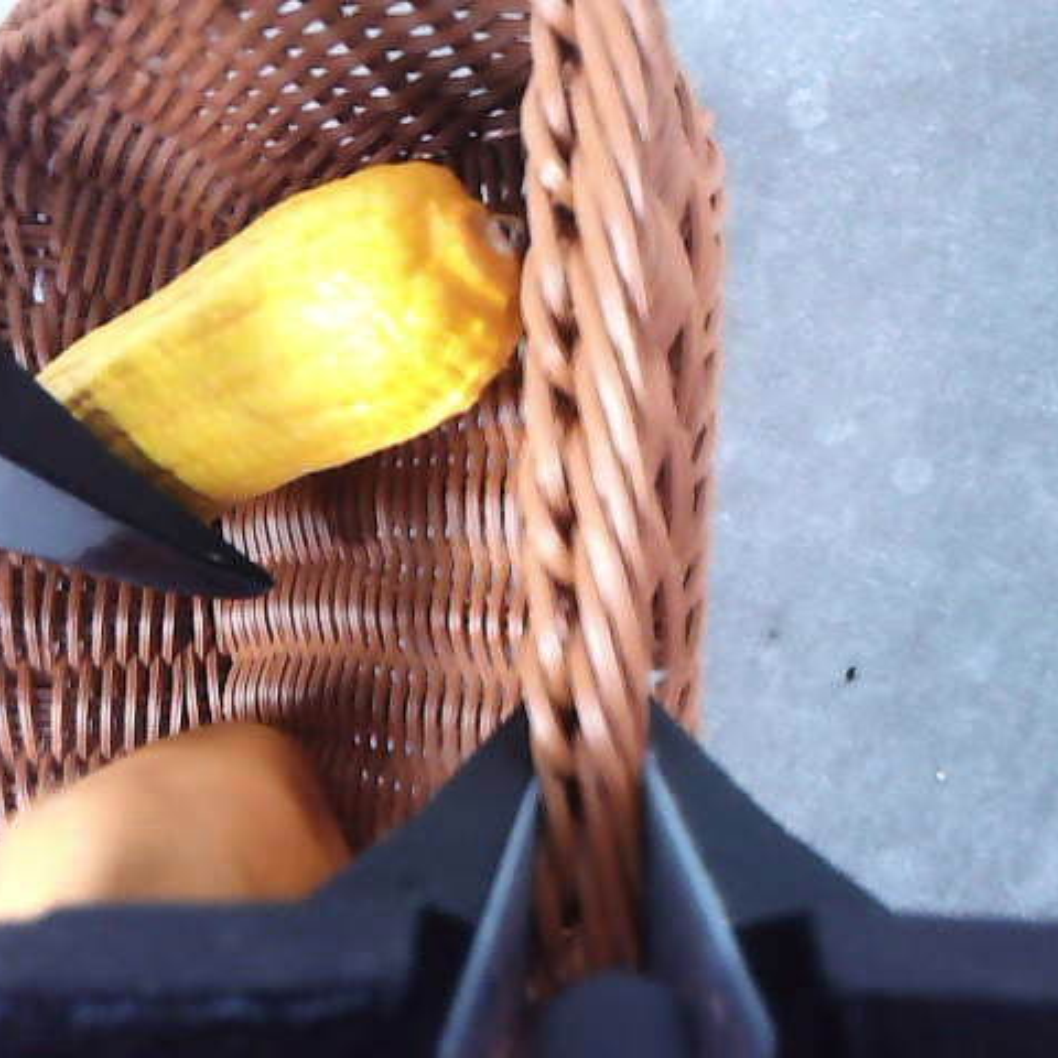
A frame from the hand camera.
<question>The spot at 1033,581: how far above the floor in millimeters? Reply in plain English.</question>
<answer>Relative to the floor, the height of the spot at 1033,581 is 0mm.</answer>
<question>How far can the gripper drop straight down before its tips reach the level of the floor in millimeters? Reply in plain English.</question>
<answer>To bring its tips level with the floor, the hand must descend 163mm.</answer>
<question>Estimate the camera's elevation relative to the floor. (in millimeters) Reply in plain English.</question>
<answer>The camera is 291mm above the floor.</answer>
